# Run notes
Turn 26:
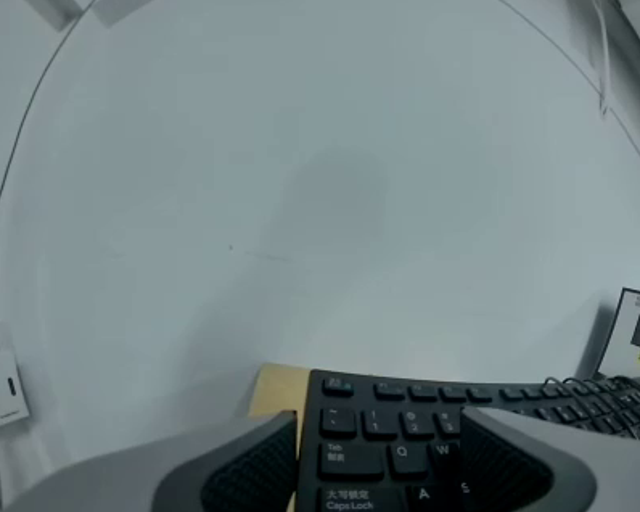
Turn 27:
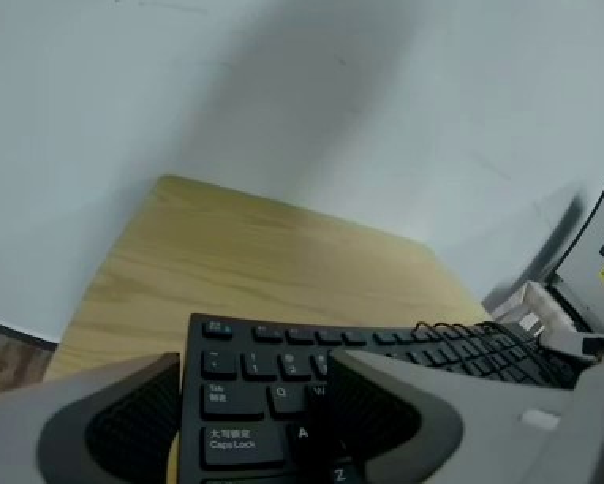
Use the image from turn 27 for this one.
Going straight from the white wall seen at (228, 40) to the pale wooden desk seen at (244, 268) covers 278 millimetres.
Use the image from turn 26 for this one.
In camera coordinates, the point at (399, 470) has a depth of 62 millimetres.
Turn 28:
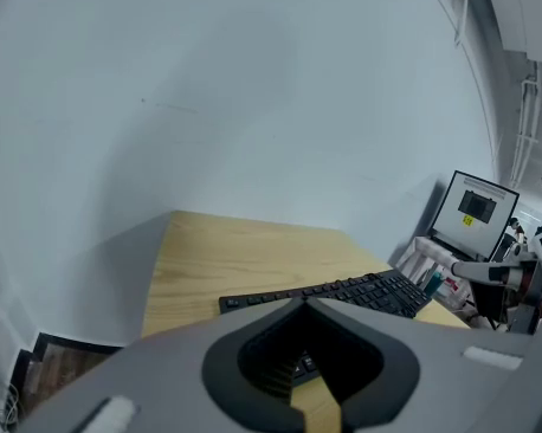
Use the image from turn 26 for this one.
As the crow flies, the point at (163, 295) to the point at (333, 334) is 206 millimetres.
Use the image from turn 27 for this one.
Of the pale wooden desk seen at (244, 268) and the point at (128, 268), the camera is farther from the pale wooden desk seen at (244, 268).
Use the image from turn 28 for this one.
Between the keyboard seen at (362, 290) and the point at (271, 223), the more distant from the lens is the point at (271, 223).
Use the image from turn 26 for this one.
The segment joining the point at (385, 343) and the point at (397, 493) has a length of 217 millimetres.
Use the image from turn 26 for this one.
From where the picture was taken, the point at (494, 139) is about 259 millimetres away.
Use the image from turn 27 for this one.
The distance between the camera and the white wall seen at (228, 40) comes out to 231 millimetres.
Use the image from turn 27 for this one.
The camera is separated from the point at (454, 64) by 317 millimetres.
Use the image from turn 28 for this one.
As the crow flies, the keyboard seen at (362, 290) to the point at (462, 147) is 1458 millimetres.
